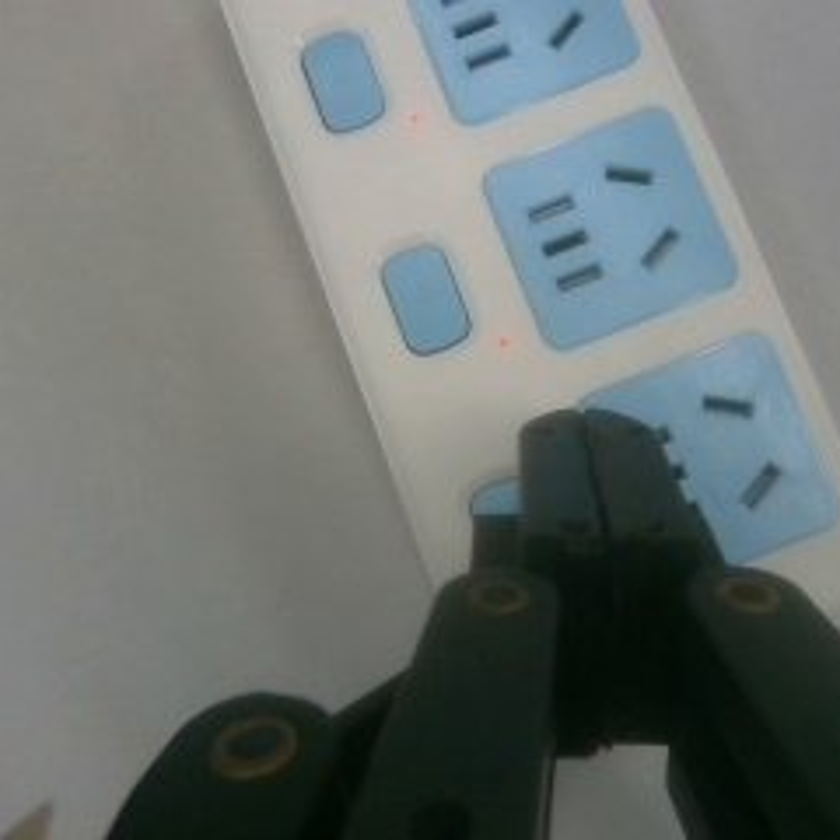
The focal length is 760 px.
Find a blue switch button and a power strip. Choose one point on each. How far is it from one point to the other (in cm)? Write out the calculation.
Blue switch button: at (337, 61), depth ≈ 13.2 cm
Power strip: at (544, 271), depth ≈ 12.7 cm
Offset in the image plane ≈ 5.2 cm
Depth offset = 13.2 − 12.7 = 0.5 cm
Distance = √(offset in the image plane² + depth offset²) = √(5.2² + 0.5²) = 5.2 cm
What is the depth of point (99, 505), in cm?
15.5
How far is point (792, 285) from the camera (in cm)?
15.3
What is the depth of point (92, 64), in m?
0.163
